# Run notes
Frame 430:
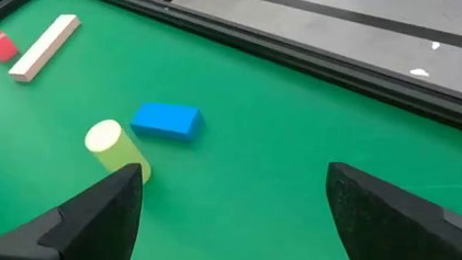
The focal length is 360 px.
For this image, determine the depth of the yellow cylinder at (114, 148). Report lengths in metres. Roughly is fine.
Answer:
0.25 meters
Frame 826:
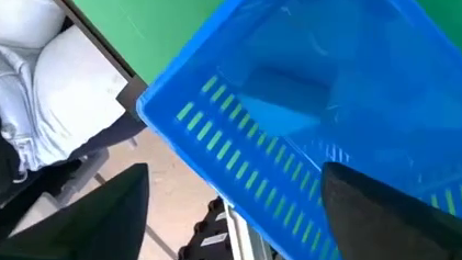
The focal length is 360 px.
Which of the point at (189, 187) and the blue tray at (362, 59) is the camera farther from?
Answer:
the point at (189, 187)
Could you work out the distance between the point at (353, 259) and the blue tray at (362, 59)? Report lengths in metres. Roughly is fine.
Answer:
0.10 meters
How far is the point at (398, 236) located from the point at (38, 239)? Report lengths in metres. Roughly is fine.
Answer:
0.07 meters
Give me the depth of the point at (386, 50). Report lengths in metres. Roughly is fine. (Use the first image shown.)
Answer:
1.56 meters
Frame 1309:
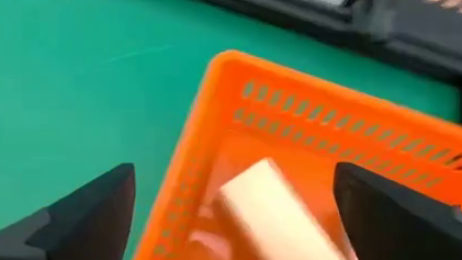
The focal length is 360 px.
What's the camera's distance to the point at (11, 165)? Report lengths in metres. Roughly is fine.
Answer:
0.18 meters
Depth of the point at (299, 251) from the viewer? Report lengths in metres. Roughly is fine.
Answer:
0.15 meters
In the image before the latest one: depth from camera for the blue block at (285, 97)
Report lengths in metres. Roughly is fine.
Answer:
0.18 meters
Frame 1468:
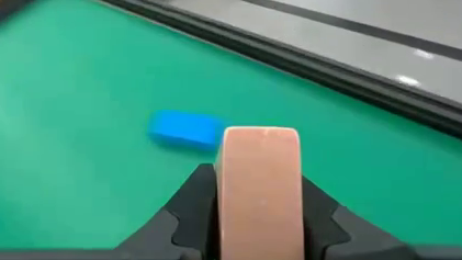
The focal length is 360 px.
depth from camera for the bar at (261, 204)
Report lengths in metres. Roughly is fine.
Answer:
0.07 meters
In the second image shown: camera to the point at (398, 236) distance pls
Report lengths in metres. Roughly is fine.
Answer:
0.07 meters
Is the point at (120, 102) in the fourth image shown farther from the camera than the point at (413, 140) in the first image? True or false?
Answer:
true
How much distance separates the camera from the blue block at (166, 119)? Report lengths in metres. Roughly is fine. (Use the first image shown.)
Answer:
0.31 meters
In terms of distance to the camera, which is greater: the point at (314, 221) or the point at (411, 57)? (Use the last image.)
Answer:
the point at (411, 57)
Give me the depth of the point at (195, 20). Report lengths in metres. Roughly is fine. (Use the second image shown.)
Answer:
0.19 meters
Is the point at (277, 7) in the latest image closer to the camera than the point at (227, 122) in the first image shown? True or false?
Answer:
false
